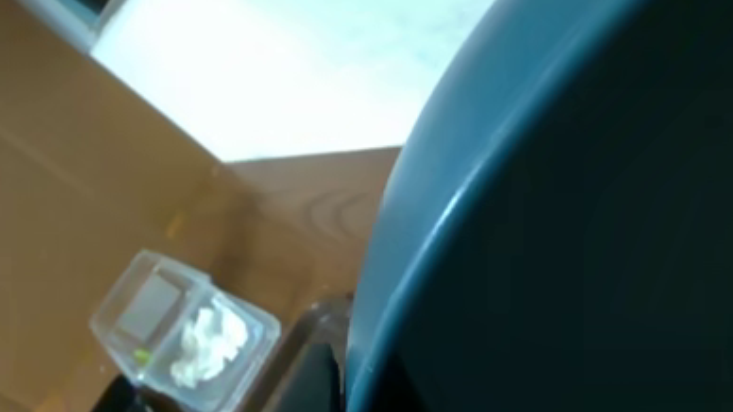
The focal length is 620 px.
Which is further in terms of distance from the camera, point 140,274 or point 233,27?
point 140,274

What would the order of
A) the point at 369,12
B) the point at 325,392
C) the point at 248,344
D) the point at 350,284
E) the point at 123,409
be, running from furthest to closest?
1. the point at 123,409
2. the point at 248,344
3. the point at 350,284
4. the point at 369,12
5. the point at 325,392

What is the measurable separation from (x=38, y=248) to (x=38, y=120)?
243mm

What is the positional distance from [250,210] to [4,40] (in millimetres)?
580

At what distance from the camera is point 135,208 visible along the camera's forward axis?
1.223 meters

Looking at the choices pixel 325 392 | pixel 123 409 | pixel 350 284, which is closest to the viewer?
pixel 325 392

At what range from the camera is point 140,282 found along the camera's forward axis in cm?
90.8

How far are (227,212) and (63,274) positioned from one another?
357 mm

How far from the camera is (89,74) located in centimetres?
117.3

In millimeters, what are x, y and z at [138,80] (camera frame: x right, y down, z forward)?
(-444, -245, 1161)

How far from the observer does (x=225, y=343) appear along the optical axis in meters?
0.737

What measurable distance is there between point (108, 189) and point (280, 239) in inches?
20.60

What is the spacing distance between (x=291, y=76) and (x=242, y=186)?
0.397 m

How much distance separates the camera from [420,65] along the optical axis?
0.591 meters

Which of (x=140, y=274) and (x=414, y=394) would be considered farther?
(x=140, y=274)

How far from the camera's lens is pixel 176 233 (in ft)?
4.069

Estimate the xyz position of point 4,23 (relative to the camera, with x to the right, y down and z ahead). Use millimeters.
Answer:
(-677, -341, 1090)

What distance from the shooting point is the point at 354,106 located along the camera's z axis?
0.746 metres

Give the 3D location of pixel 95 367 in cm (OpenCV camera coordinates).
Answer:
(-48.4, 28.8, 108.7)

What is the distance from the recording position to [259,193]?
40.42 inches

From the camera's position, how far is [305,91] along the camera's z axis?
31.11 inches

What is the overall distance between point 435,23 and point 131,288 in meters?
0.622

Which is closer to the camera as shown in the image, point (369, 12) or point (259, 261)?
point (369, 12)
